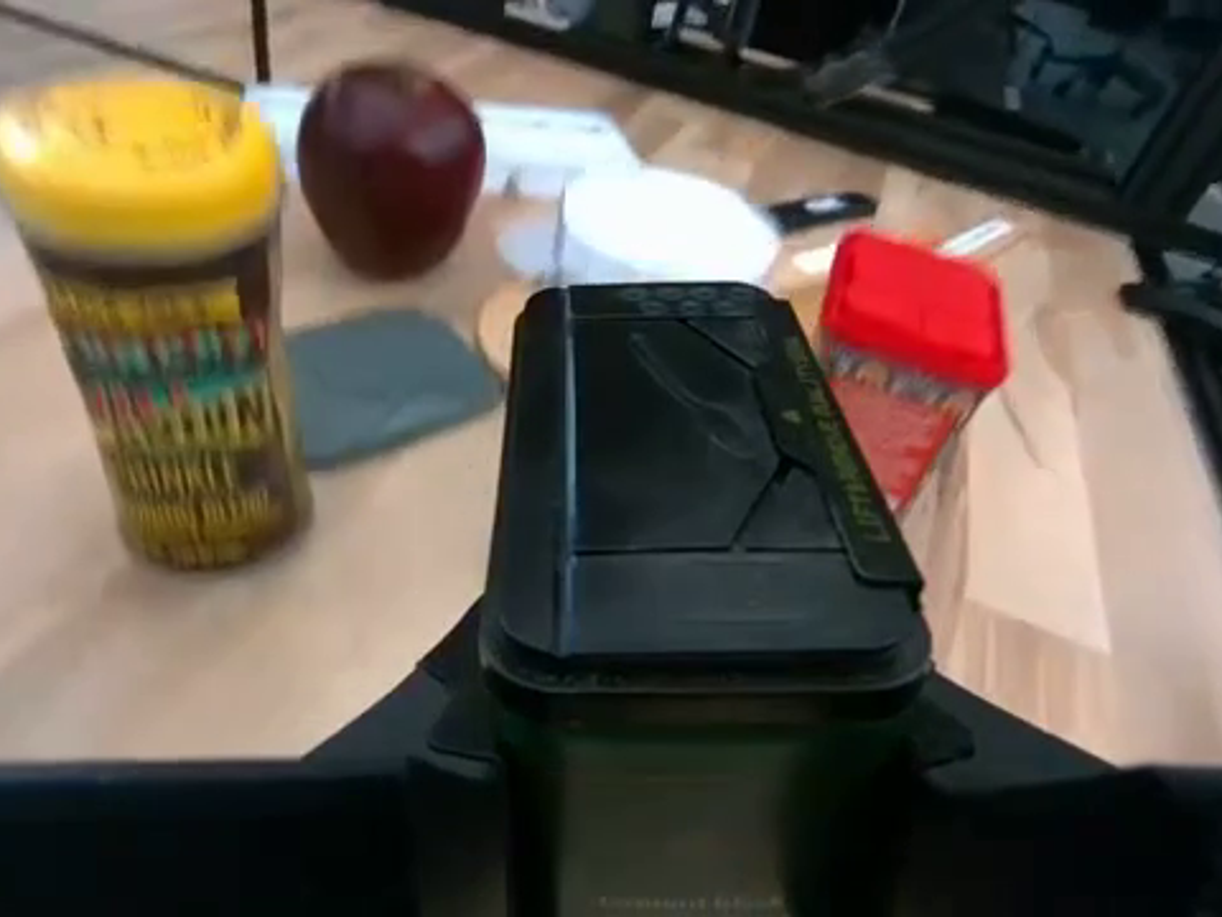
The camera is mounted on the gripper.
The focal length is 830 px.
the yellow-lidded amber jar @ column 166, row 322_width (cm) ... 5
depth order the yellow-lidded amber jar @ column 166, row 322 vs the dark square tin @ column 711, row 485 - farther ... yellow-lidded amber jar
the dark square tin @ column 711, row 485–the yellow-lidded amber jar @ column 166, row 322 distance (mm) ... 130
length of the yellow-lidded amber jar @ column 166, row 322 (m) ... 0.11
